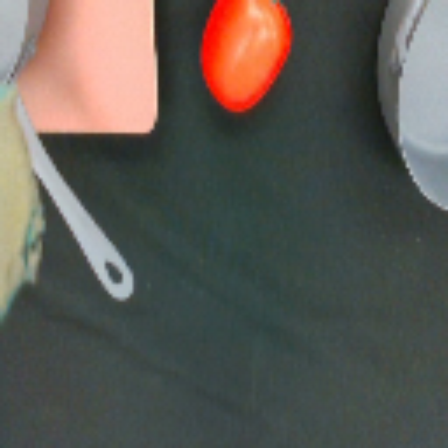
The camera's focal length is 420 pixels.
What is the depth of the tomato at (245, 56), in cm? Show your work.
Physical size ~ 5.0 cm
Edge pixels: (201, 56), (285, 56)
Apparent size = 285 - 201 = 84 px
Depth = focal length * physical size / apparent size = 420 * 5.0 / 84 = 25.0 cm
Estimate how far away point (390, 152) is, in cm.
31.6
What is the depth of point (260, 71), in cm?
25.6
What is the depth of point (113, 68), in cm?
25.7
